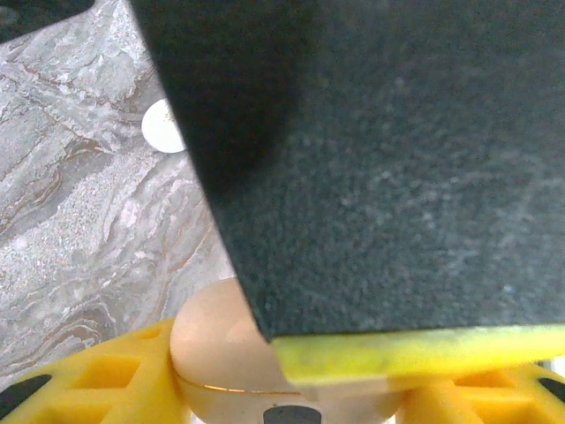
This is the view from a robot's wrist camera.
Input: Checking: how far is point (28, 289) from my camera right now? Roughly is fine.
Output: 26 cm.
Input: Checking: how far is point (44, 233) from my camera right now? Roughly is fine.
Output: 28 cm.
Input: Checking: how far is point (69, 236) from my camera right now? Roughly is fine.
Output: 27 cm.
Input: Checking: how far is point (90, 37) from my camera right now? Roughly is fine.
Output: 36 cm.
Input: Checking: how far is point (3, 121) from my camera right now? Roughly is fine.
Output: 33 cm.
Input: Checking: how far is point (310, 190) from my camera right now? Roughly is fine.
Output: 3 cm.
